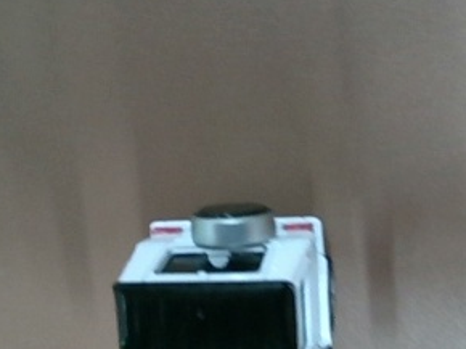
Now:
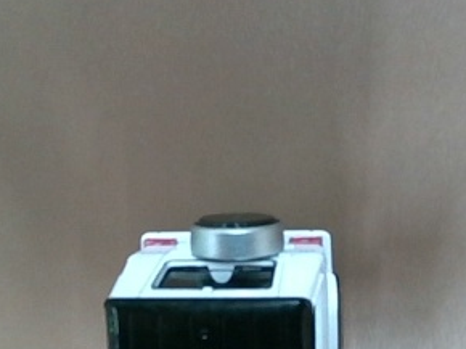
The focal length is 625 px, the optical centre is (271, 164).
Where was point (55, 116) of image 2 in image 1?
[9, 47]
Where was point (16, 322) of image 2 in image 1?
[6, 241]
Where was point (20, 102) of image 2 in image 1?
out of view
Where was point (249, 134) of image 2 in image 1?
[181, 32]
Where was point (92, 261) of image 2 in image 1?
[62, 173]
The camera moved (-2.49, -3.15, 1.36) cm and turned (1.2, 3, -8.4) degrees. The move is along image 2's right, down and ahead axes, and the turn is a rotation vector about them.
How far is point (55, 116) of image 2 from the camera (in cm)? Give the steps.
Same point in image 1: (9, 47)
Lens distortion: small
With the camera's turn undone = (9, 47) rotated by (-1.2, -3, 8.4) degrees = (-9, 18)
Shift in y = 18 - 116 = -98 px
Pixels from centre = 18 - 164 = -146 px
Depth = (focal length * move down - pixels from centre * move ahead) / shift = (625 * (-3.15) - (-146) * 1.36) / (-98) = (-1968.75 - (-198.56)) / (-98) = -1770.19 / (-98) = 18.1 cm
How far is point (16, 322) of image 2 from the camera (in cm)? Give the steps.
Same point in image 1: (6, 241)
Lens distortion: small
With the camera's turn undone = (6, 241) rotated by (-1.2, -3, 8.4) degrees = (-44, 213)
Shift in y = 213 - 322 = -109 px
Pixels from centre = 213 - 164 = 49 px
Depth = (focal length * move down - pixels from centre * move ahead) / shift = (625 * (-3.15) - 49 * 1.36) / (-109) = (-1968.75 - 66.64) / (-109) = -2035.39 / (-109) = 18.7 cm
